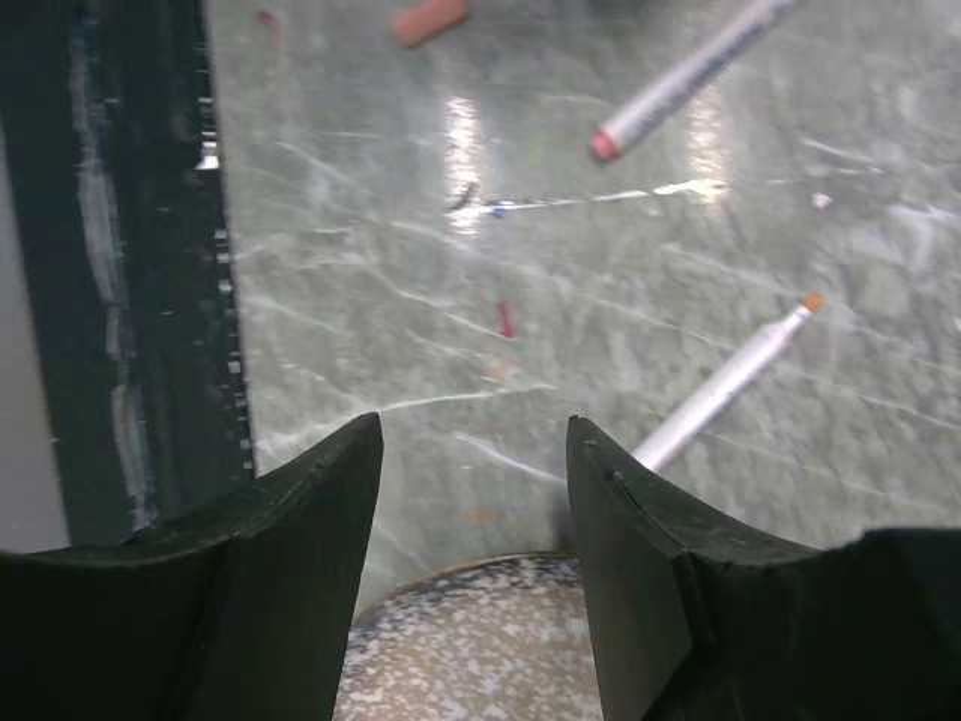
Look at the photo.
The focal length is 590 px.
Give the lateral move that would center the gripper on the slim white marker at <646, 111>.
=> 6.4 centimetres to the right.
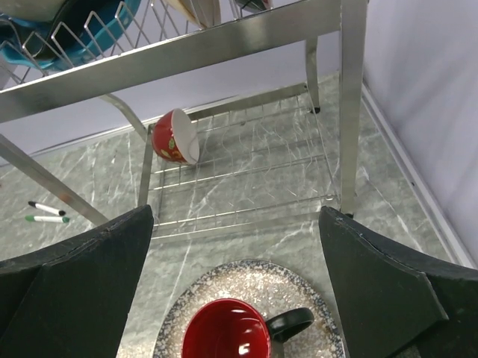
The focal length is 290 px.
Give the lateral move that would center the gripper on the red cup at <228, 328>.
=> 1.9 centimetres to the left.
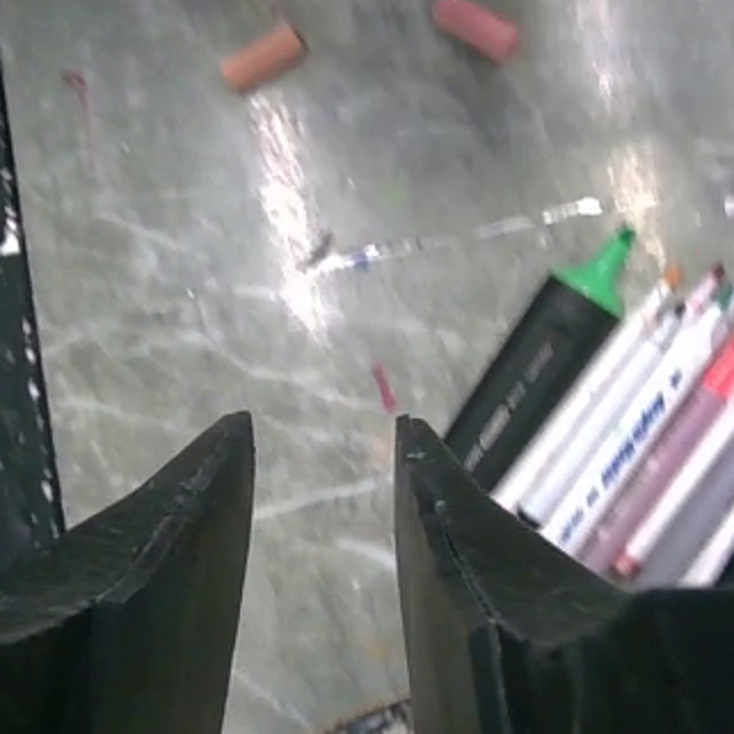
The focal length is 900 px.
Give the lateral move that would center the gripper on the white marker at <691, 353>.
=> 11.0 centimetres to the right.
